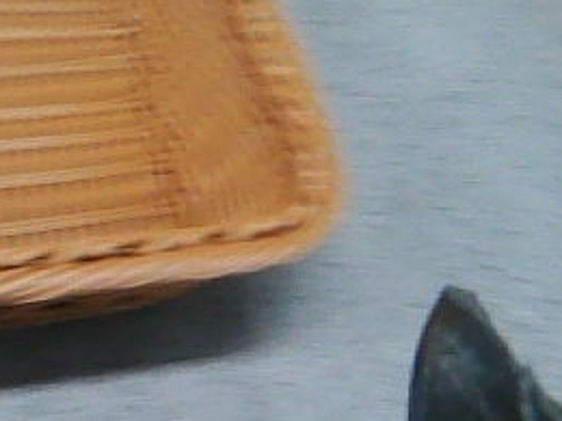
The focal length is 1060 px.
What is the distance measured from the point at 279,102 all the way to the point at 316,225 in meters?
0.05

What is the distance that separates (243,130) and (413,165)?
0.310 feet

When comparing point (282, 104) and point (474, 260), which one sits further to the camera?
point (474, 260)

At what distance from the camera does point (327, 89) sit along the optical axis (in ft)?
1.46

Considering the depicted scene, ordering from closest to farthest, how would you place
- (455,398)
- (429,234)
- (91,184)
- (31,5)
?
1. (455,398)
2. (91,184)
3. (429,234)
4. (31,5)

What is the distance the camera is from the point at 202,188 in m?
0.36

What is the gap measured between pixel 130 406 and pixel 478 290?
13.1 centimetres

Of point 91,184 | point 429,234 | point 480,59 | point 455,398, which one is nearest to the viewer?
point 455,398

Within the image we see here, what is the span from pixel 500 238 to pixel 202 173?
0.373 ft

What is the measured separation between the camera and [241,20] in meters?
0.36

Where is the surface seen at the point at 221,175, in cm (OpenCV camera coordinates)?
(-2.0, -1.2, 35.4)

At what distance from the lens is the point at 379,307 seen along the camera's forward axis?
36.8 centimetres

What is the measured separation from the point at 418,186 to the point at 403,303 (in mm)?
60

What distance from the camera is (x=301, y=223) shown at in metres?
0.30

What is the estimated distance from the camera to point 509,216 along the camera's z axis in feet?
1.34

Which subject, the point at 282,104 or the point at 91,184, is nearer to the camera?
the point at 282,104

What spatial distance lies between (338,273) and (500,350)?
27.9 centimetres

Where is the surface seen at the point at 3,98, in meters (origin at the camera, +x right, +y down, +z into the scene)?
(-0.106, -0.043, 0.396)

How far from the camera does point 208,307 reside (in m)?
0.35

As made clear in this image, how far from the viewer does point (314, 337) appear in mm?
355

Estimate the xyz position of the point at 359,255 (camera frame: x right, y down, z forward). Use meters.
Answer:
(0.027, 0.016, 0.383)

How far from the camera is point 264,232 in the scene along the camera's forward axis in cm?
29.6

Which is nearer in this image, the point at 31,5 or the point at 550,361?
the point at 550,361
